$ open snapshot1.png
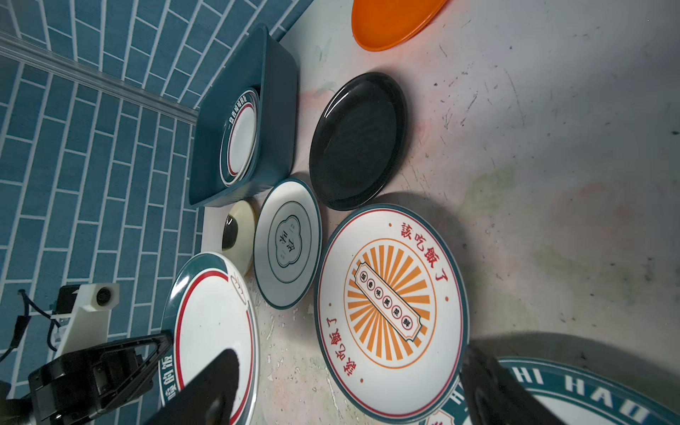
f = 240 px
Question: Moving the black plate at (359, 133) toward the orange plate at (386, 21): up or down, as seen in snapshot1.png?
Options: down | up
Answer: up

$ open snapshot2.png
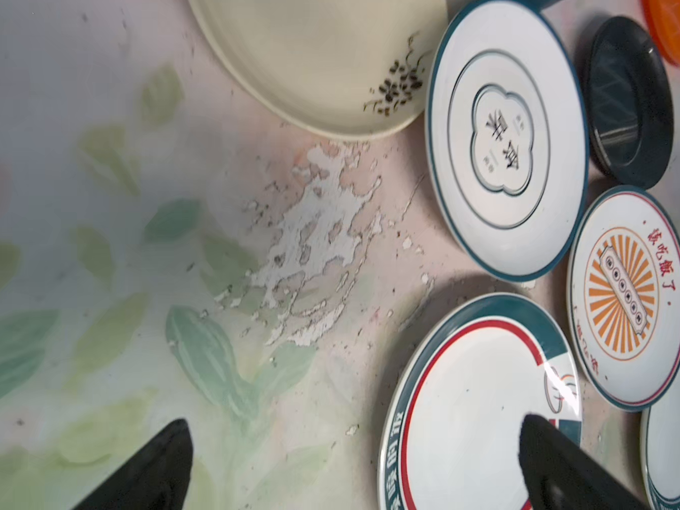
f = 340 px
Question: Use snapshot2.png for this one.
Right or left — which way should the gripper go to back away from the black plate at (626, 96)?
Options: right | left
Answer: left

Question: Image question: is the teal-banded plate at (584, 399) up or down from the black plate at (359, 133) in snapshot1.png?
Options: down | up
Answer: down

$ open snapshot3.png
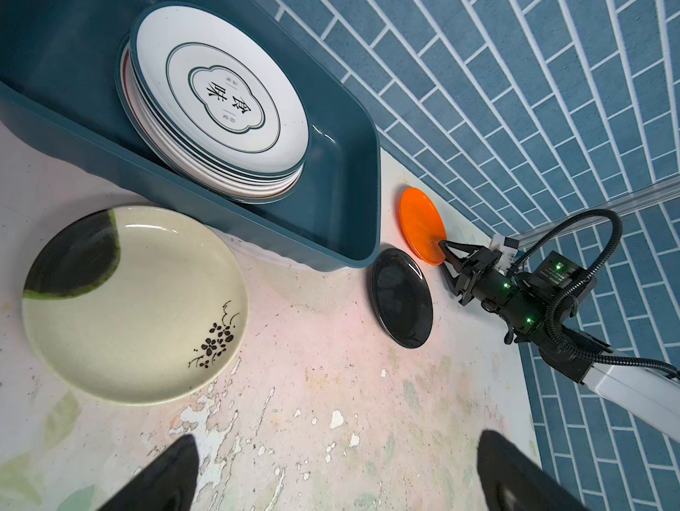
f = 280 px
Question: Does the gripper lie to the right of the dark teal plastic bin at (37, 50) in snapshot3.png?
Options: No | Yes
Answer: Yes

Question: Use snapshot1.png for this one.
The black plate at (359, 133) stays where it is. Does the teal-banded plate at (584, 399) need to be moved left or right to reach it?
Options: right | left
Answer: left

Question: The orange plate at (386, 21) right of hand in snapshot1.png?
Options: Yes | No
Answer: Yes

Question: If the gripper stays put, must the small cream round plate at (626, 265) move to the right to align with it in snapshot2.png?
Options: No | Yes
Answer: No

